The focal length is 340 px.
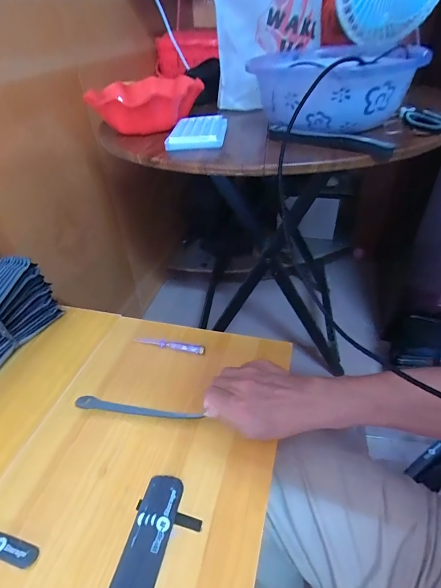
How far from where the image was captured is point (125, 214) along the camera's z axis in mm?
1306

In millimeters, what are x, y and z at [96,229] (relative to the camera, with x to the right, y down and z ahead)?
(-517, -269, 1419)

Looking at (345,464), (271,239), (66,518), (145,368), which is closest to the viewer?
(66,518)

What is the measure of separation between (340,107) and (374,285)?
3.413 ft

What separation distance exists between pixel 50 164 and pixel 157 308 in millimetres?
743

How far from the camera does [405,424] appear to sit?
1.225 ft

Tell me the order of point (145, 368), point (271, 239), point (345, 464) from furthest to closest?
point (271, 239) → point (145, 368) → point (345, 464)

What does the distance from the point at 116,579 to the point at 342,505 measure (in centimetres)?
25.7

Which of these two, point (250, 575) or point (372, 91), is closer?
point (250, 575)

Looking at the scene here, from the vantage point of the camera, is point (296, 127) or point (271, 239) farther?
point (271, 239)

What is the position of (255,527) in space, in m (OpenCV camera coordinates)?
(0.036, 0.239, 0.346)

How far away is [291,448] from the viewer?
1.438 feet

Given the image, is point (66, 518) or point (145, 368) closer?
point (66, 518)

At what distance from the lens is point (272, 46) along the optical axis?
670 mm

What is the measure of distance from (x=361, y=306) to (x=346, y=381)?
1.148 m

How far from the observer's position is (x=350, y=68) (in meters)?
0.472

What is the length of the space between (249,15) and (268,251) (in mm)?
872

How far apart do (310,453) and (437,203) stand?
0.855 meters

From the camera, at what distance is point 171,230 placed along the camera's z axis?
4.504 feet

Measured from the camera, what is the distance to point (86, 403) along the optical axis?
45.2cm

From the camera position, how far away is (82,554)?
33.4 centimetres

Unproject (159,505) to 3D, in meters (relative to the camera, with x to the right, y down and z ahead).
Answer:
(-0.064, 0.221, 0.355)

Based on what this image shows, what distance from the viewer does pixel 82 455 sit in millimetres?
406
